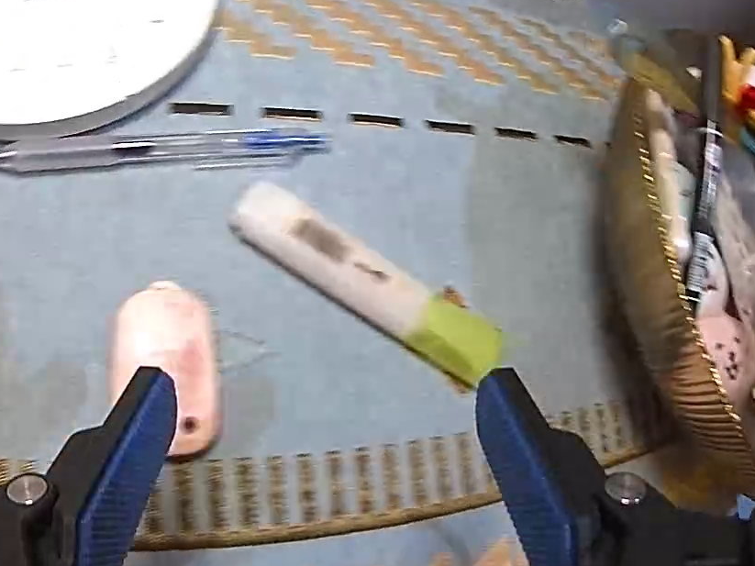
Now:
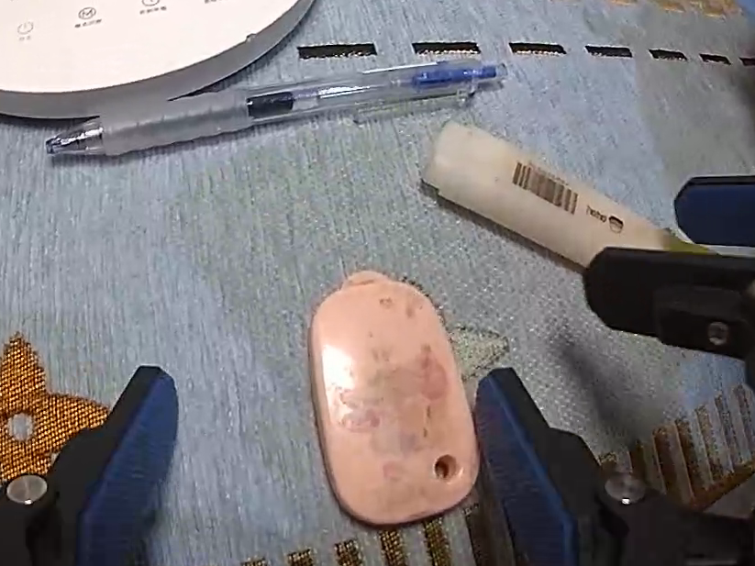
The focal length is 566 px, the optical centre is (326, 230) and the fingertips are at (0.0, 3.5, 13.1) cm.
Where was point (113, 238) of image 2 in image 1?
[11, 230]
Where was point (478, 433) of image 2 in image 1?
[223, 406]
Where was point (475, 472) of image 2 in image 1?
[213, 433]
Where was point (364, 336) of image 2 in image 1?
[149, 325]
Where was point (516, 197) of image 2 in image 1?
[295, 245]
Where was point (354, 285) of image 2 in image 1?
[152, 289]
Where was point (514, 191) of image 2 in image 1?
[293, 241]
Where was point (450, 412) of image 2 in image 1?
[202, 387]
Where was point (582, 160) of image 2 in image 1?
[383, 221]
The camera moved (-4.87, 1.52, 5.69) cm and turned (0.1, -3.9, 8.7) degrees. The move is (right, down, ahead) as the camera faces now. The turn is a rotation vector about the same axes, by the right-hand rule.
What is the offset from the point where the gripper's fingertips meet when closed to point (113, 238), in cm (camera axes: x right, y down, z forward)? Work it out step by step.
Match in image 1: (11, 230)
Lens distortion: too large to triangulate
Depth: about 13.8 cm
Right of the camera: about -5.5 cm
Down from the camera: about 0.2 cm
Offset = (right, down, depth) - fingertips = (-5.5, 0.2, 13.8) - (0.0, 3.5, 13.1) = (-5.5, -3.3, 0.7) cm
Would the fingertips close on that exact spot? no
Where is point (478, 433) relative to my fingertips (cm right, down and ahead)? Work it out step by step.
Match in image 1: (223, 406)
Lens distortion: too large to triangulate
Depth: about 12.0 cm
Right of the camera: about 3.5 cm
Down from the camera: about 4.6 cm
Offset = (right, down, depth) - fingertips = (3.5, 4.6, 12.0) - (0.0, 3.5, 13.1) = (3.5, 1.1, -1.1) cm
Would the fingertips close on that exact spot? maybe
